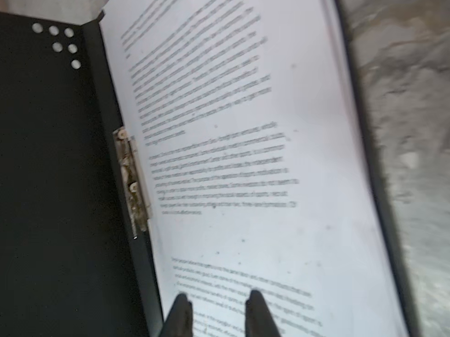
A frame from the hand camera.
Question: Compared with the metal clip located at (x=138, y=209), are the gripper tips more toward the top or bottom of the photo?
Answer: Bottom.

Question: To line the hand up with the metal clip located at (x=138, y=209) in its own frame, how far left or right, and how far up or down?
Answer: Left: 6.9 centimetres and down: 10.1 centimetres.

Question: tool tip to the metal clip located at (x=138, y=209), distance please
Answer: 20.7 centimetres.

